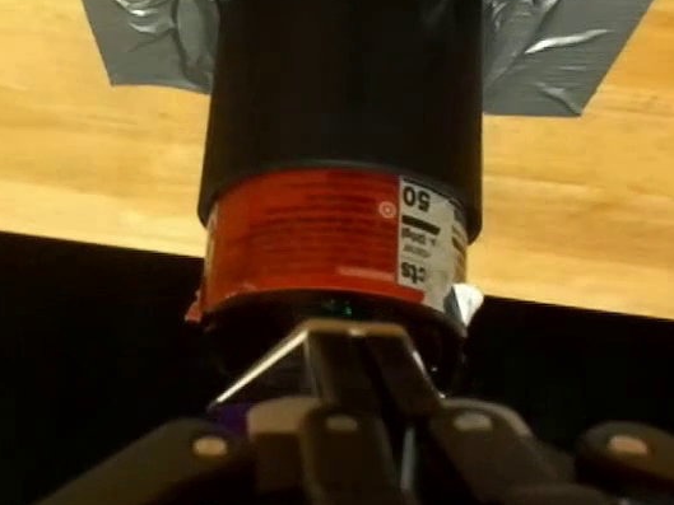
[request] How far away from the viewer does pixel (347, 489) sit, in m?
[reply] 0.107
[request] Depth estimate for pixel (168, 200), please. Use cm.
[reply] 44.6
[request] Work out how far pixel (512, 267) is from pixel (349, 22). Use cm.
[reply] 27.9
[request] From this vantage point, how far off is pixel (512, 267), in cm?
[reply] 50.7
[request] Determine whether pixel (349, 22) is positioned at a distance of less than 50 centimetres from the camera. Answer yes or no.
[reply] Yes
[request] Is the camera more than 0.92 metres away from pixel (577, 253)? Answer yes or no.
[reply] No
